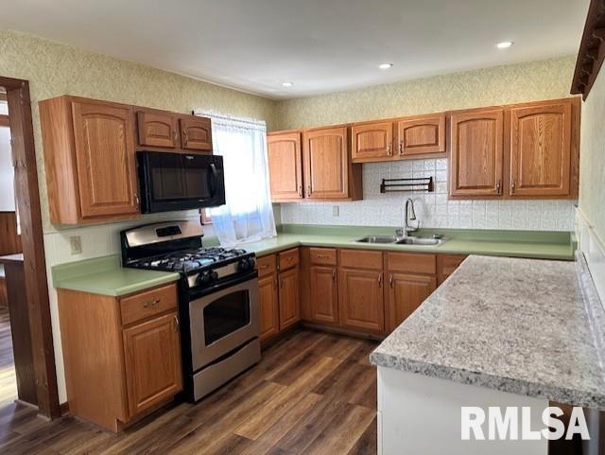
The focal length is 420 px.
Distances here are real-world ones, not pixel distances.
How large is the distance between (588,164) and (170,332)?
8.25 feet

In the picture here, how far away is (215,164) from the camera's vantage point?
328cm

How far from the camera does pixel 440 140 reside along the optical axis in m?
3.51

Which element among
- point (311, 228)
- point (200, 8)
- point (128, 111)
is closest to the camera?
point (200, 8)

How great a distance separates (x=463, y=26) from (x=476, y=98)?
1.21 metres

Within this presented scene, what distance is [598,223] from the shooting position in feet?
4.65

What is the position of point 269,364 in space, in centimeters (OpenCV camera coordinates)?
(-26, 110, 335)

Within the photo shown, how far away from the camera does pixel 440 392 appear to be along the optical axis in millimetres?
1140

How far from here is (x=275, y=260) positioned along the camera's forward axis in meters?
3.68

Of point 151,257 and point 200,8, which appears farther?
point 151,257

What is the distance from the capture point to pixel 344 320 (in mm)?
3871

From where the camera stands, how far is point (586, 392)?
96 cm

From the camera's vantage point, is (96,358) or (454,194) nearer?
(96,358)

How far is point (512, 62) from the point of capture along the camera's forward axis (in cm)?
342

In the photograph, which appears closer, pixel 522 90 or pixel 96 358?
pixel 96 358

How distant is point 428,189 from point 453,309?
8.04 feet

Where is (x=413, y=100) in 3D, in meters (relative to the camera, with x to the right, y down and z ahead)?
(1.04, -1.19, 3.92)

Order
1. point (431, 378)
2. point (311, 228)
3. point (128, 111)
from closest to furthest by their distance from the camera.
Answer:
point (431, 378)
point (128, 111)
point (311, 228)

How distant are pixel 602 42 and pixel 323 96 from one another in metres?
3.30

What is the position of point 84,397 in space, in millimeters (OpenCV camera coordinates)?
(-1350, 1054, 2594)

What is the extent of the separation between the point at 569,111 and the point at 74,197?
3371 mm

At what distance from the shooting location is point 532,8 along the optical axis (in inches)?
90.5

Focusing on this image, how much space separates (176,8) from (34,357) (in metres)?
2.28
